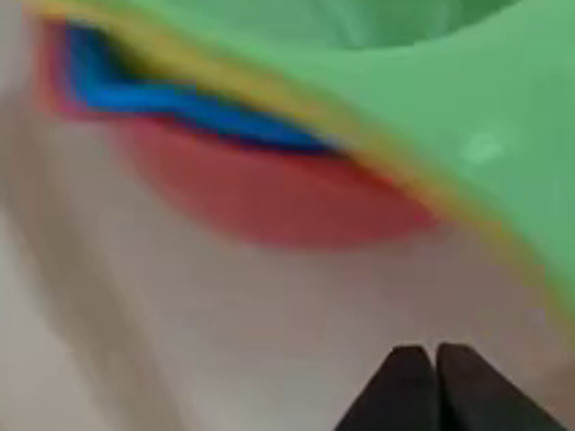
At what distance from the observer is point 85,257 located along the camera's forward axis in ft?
0.52

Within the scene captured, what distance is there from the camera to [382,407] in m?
0.08

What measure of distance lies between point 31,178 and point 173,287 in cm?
3.3

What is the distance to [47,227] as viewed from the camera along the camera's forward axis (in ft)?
0.52

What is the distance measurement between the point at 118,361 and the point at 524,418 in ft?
0.28

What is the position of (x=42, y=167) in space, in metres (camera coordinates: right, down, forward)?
(-0.045, -0.009, 0.164)

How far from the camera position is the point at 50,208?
16.1 cm

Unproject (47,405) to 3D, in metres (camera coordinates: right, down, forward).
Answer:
(-0.040, 0.032, 0.149)

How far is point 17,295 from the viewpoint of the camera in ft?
0.51

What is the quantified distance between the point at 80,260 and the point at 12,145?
2.6 centimetres

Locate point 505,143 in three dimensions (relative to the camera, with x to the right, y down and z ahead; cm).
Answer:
(2.3, -0.8, 9.4)

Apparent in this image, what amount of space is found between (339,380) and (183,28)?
0.07 m

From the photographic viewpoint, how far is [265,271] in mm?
158

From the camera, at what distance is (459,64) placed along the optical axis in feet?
0.31

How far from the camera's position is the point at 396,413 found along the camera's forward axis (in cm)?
8.3

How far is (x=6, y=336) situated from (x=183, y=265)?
32 millimetres

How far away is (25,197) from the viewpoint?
0.16 meters
